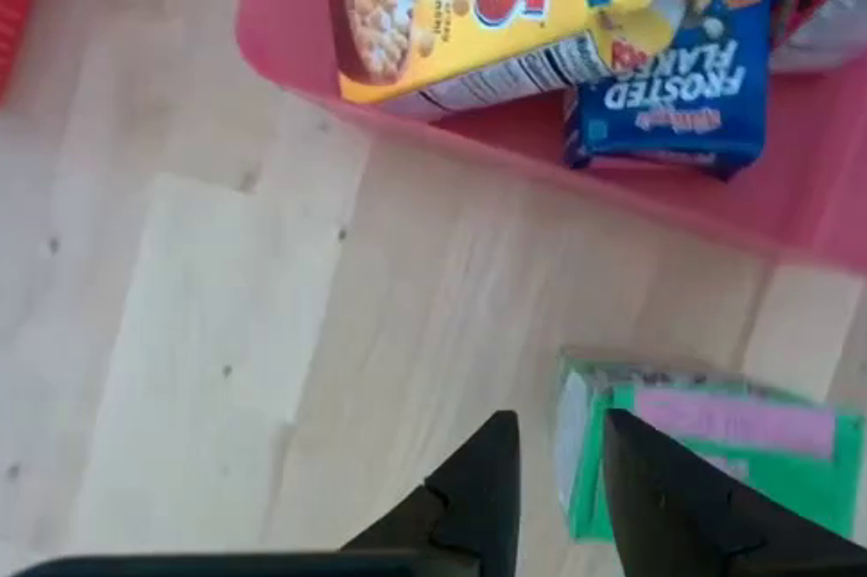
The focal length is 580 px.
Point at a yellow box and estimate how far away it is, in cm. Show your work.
Location: (439, 56)
Edge pixels: (337, 59), (647, 59)
Size in pixels = 647 - 337 = 310 px
Actual size ~ 11.5 cm
Depth = focal length * actual size / size in pixels = 580 * 11.5 / 310 = 21.5 cm
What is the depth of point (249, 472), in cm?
27.4
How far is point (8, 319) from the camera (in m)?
0.272
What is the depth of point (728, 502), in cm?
6.9
